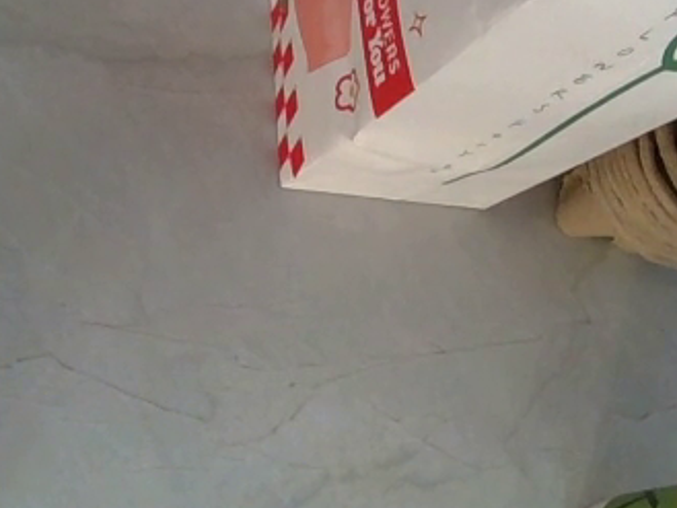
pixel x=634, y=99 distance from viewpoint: 27.6 centimeters
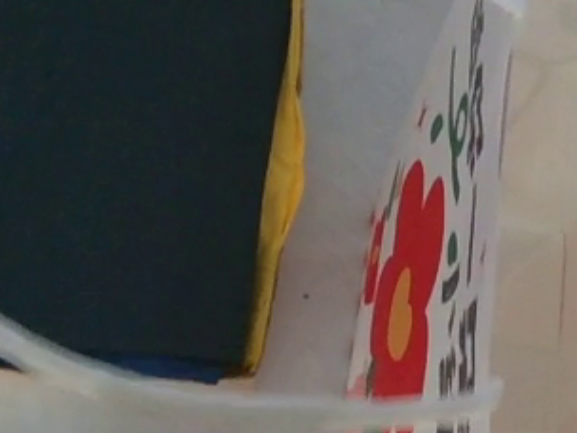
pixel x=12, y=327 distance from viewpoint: 31.1 centimeters
